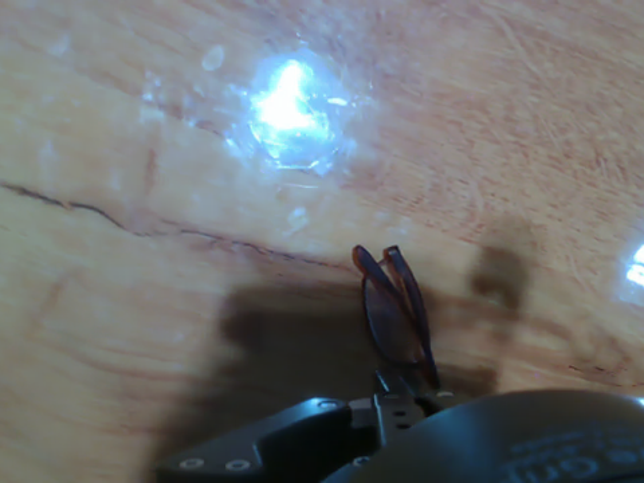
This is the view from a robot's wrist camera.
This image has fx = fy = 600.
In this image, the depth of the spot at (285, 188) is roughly 27.5 cm.
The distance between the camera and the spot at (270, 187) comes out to 27.5 cm.
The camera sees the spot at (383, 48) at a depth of 27.5 cm.
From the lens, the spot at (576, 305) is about 29.1 cm away.
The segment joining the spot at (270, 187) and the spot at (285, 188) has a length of 0.7 cm.
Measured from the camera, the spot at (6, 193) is 26.4 cm away.
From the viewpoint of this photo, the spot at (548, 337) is 29.1 cm away.
